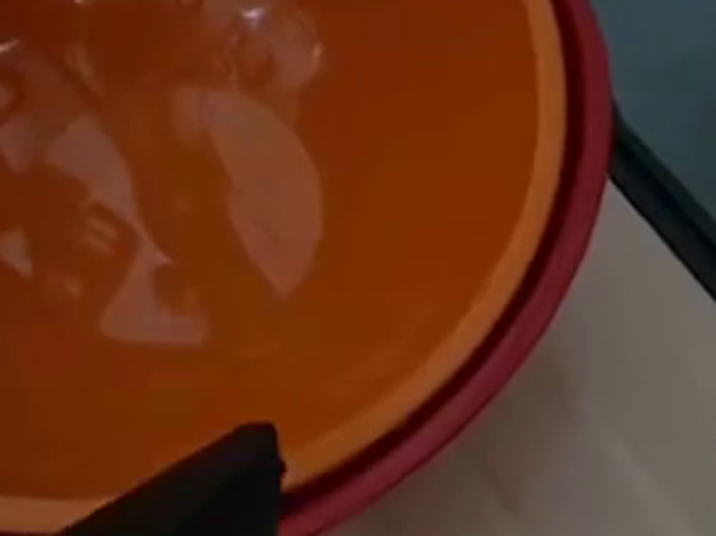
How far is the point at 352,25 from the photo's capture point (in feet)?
0.914

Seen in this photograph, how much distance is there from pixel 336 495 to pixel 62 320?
0.132m

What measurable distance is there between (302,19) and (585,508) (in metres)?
0.188

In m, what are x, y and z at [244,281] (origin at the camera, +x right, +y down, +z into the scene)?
(-0.036, 0.005, 0.285)

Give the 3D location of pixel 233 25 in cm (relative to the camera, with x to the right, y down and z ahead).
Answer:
(-4.0, -8.0, 29.5)

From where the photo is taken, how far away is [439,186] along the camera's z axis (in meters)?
0.253

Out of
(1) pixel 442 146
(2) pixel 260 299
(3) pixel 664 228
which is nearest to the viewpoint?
(1) pixel 442 146

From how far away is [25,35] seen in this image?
0.293 metres

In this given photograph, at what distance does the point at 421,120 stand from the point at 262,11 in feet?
0.232

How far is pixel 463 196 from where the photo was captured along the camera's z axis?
243 mm

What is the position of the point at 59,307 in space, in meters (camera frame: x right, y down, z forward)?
(-0.093, 0.013, 0.281)

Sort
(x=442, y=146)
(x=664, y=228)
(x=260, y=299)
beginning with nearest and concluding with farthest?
(x=442, y=146) < (x=260, y=299) < (x=664, y=228)

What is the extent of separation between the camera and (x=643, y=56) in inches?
56.25

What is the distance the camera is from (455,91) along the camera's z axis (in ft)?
0.820

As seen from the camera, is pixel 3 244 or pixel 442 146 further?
pixel 3 244

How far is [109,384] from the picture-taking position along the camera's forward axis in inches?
10.53

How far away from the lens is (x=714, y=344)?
29.8 centimetres

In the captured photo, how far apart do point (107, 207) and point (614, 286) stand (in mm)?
182

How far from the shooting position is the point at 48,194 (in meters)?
0.291

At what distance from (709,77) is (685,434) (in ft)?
4.126

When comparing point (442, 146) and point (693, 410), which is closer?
point (442, 146)

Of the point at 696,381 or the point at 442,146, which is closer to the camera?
the point at 442,146

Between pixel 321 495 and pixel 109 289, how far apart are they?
126mm
